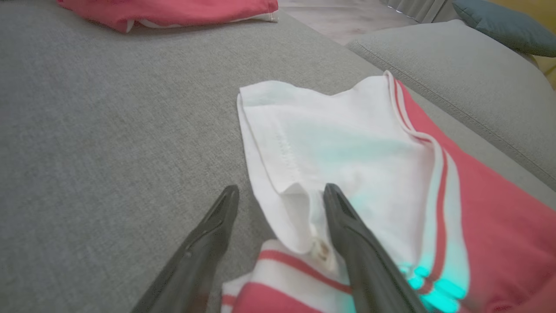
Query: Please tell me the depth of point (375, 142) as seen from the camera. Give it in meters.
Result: 0.122 meters, roughly.
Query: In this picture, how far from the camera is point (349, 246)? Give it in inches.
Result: Approximately 3.0 inches.
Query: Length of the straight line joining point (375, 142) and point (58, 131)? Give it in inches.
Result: 6.6 inches or so.
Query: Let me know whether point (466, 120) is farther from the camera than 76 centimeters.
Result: Nope
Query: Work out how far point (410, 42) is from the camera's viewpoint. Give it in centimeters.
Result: It's about 44.8 centimeters away.
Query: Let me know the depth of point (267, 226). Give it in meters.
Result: 0.096 meters.
